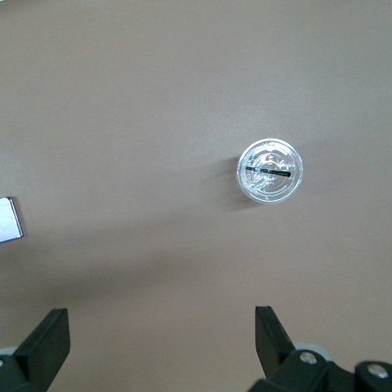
Judge whether pixel x=139, y=342 lies more than 300 mm away from the camera. Answer: yes
Find the distance between pixel x=344, y=30 and the camera. Answer: 589 mm
For this image, determine the depth of pixel x=322, y=36. Answer: 591 mm
How far is pixel x=224, y=64 from where the picture was taken? Answer: 597 mm
Determine whether pixel x=67, y=104 is located at a distance greater than 1000 mm from the camera. Answer: no
Depth of pixel x=58, y=161 from the viewer? Answer: 616 mm
Let me know the depth of pixel x=230, y=98. Answer: 603 mm
Could you tell me how far apart pixel x=344, y=30 and pixel x=230, y=98 really are? Answer: 240 mm
